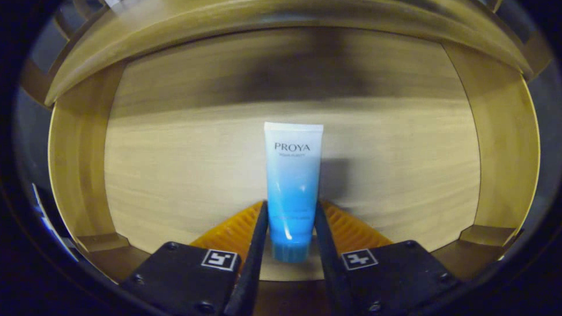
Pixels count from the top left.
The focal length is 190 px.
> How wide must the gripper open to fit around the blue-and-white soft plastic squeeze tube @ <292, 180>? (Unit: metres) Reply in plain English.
From the image, the width of the blue-and-white soft plastic squeeze tube @ <292, 180> is estimated at 0.031 metres.
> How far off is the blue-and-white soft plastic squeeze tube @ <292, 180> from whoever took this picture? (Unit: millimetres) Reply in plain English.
The camera sees the blue-and-white soft plastic squeeze tube @ <292, 180> at a depth of 106 millimetres.
